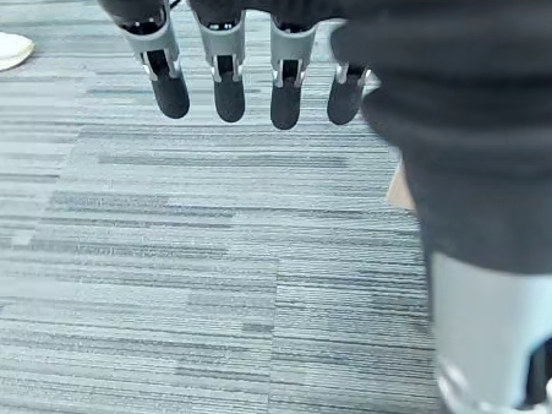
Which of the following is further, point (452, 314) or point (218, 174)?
point (218, 174)

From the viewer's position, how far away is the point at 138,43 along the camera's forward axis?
0.384 ft

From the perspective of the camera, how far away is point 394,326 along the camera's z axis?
47.5 centimetres

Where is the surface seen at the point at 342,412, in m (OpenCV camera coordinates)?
(0.071, 0.224, 0.434)

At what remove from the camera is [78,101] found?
0.74 metres

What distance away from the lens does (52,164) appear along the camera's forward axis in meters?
0.65

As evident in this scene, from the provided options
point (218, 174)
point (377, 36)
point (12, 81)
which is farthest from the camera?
point (12, 81)

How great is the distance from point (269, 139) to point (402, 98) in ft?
1.97

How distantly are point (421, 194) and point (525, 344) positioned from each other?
0.04 m

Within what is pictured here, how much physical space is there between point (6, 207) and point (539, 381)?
716 mm

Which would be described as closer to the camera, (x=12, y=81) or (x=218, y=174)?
(x=218, y=174)

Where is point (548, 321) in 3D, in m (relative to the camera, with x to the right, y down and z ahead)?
(0.049, 0.021, 0.075)

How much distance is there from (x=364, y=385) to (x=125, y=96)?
64.8cm

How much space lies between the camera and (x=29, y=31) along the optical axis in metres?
0.87

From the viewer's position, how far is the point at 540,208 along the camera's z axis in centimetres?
6.5

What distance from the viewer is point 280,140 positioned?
65.7 cm

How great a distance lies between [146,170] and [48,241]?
186 mm

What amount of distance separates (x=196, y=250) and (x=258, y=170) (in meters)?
0.17

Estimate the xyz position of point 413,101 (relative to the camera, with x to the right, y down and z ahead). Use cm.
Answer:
(2.3, -1.8, 6.7)

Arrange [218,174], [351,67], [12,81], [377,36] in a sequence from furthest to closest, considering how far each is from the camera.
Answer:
1. [12,81]
2. [218,174]
3. [351,67]
4. [377,36]

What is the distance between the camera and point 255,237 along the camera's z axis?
54.7cm

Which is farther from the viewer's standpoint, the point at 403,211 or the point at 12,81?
the point at 12,81

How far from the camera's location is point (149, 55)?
0.418ft
